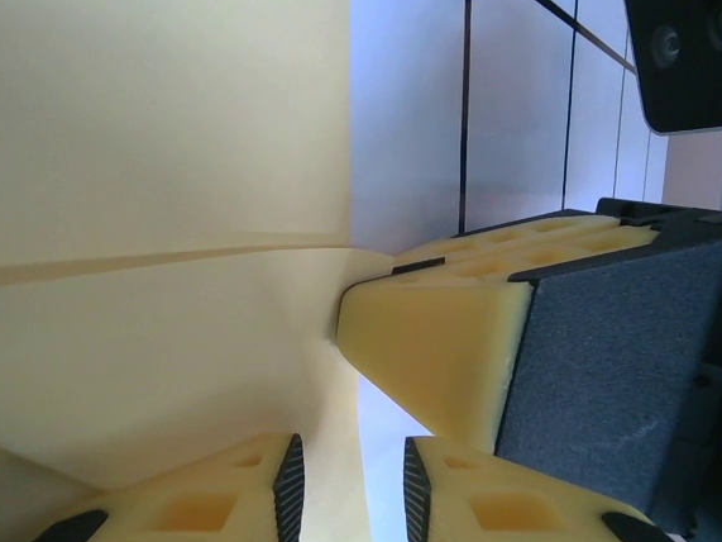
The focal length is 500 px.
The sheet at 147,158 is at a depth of 2.8 inches.
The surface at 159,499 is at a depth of 2.7 inches.
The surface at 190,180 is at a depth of 3.1 inches.
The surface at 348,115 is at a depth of 4.2 inches.
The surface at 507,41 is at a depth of 6.5 inches.
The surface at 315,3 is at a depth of 3.7 inches.
